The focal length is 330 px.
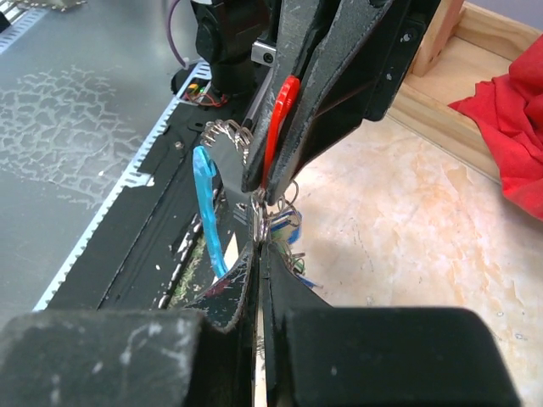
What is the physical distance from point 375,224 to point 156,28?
51.0 cm

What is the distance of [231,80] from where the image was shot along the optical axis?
18.29 inches

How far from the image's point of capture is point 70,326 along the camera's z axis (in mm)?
33

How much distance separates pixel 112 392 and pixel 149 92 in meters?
0.540

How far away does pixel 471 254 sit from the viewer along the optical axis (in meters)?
0.365

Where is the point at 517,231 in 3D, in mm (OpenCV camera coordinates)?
(281, 29, 375)

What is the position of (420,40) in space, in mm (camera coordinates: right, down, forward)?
(63, -70, 139)

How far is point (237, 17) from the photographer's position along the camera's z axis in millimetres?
375

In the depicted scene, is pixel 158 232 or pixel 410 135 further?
pixel 410 135

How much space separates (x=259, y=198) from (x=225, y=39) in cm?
32.4

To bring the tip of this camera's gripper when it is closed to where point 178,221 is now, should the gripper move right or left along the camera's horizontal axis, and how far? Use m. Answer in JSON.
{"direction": "left", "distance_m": 0.107}

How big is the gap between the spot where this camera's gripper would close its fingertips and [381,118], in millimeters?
91

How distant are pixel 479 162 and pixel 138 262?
42.4 centimetres

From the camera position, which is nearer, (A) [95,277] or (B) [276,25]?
(B) [276,25]

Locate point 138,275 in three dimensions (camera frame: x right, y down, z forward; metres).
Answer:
(-0.146, 0.076, 0.363)

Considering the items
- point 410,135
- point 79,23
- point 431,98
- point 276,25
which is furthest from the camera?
point 79,23

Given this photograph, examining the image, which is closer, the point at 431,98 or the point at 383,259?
the point at 383,259

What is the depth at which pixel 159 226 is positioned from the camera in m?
0.392

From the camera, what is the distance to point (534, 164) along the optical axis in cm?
35.4

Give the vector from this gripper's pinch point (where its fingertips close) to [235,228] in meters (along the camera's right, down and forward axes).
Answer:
(-0.039, 0.006, 0.245)

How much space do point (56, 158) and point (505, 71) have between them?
26.04 inches

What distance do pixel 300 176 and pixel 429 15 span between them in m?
0.291

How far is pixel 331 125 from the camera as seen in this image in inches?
6.17

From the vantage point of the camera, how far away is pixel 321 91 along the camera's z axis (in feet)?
0.383

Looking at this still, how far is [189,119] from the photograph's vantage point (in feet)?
1.537

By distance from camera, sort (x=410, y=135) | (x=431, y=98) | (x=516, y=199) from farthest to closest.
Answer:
(x=410, y=135), (x=431, y=98), (x=516, y=199)

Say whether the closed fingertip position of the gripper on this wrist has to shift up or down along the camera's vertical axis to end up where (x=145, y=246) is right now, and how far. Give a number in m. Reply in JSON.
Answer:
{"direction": "down", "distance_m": 0.026}
